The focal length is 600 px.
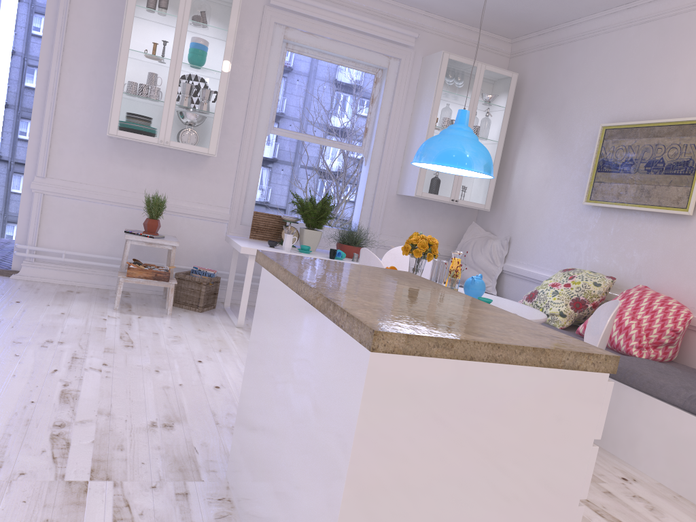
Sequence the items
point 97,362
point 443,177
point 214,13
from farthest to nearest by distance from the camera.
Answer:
point 443,177, point 214,13, point 97,362

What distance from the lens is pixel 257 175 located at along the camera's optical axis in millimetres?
5387

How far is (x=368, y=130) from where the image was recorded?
19.0 feet

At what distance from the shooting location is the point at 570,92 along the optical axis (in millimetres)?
5125

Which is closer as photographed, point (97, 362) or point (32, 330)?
point (97, 362)

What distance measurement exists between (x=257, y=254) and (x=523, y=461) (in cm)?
126

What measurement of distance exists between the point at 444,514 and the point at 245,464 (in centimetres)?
88

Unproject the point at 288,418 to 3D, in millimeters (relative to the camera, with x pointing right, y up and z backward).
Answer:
(-163, -431, -1651)

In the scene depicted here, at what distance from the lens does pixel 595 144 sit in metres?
4.77

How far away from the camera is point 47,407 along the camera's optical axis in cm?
254

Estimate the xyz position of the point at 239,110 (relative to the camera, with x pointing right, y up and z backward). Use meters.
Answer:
(-0.94, 1.30, -5.21)

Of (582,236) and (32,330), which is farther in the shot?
(582,236)

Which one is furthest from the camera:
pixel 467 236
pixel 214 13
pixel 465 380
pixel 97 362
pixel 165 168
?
pixel 467 236

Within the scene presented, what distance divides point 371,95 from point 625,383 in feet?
11.7

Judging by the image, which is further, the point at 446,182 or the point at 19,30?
the point at 19,30

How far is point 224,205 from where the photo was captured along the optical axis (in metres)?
5.29

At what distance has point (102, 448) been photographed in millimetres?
2278

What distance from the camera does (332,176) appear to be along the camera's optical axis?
742 cm

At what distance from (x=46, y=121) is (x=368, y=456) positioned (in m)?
4.46

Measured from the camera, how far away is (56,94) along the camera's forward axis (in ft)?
15.4

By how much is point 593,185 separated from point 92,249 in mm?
4047

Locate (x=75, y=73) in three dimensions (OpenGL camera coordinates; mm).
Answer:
(-2139, 1477, -4736)

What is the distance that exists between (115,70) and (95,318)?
2071 millimetres
